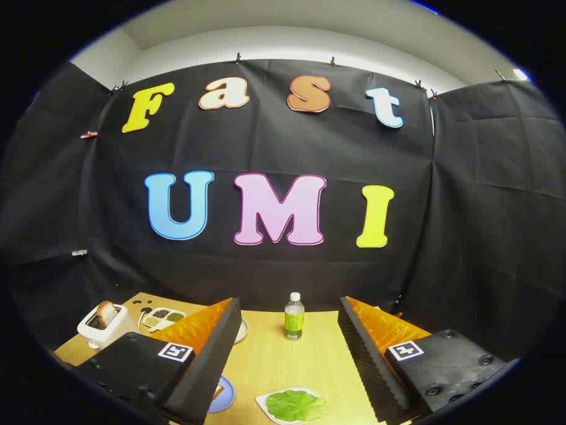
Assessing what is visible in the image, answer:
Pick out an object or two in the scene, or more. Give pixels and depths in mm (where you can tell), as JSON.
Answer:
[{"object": "white divided dish", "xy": [162, 317], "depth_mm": 588}, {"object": "round blue plate", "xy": [225, 395]}, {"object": "white toaster", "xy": [106, 334]}, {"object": "pale wooden desk", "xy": [294, 364], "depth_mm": 430}, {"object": "flat green lettuce leaf", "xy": [295, 405]}, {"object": "small white tray", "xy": [263, 400]}]

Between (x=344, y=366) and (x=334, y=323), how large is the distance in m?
0.266

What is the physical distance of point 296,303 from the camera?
0.550m

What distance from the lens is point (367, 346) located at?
7.3cm

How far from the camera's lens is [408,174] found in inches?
33.16

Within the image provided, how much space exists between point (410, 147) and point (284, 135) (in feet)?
2.091

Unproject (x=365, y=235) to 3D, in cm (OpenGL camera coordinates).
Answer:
(35.5, -11.0, -82.9)

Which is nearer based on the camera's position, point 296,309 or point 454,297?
point 296,309

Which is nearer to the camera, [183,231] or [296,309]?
[296,309]

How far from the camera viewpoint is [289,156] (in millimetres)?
805

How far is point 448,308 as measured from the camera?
0.618 metres

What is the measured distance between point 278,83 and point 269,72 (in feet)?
0.369

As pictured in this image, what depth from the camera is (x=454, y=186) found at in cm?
71.4

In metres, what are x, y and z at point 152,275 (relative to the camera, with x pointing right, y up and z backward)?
(-0.641, -0.337, -0.806)

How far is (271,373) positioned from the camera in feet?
1.267

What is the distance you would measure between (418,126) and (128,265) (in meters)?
1.759

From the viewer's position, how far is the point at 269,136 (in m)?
0.804
